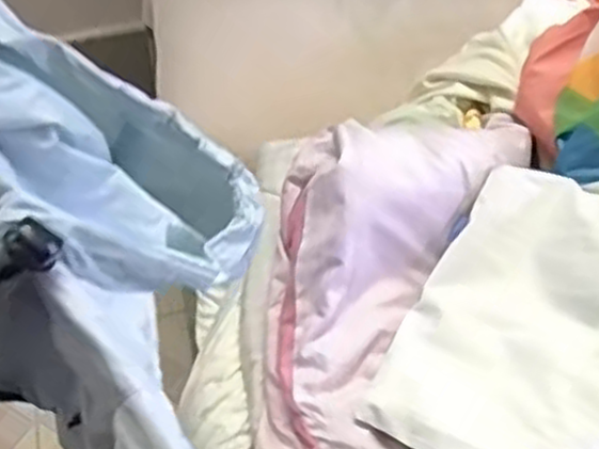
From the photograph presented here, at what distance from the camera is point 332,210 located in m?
0.693

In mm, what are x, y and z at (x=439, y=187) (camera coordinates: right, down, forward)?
(123, -32, 708)

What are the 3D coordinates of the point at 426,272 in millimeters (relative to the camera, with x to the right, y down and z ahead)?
(118, 45, 741)

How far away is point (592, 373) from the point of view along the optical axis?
1.990 feet

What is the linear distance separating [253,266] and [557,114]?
0.324 meters

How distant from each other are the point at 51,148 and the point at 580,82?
604 millimetres

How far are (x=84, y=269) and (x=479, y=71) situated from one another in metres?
0.691

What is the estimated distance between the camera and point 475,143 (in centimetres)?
76.9

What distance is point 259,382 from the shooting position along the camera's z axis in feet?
2.450

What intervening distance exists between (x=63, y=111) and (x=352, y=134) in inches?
17.19

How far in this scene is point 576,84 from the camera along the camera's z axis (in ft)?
2.524

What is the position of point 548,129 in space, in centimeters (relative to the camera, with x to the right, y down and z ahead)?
(23.9, -9.0, 77.5)

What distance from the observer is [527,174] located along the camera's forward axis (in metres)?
0.721

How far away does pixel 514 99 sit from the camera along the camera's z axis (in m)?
0.846

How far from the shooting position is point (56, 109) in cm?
29.1

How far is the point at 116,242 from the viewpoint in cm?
27.5

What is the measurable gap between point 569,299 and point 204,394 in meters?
0.350

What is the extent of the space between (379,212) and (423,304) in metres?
0.094
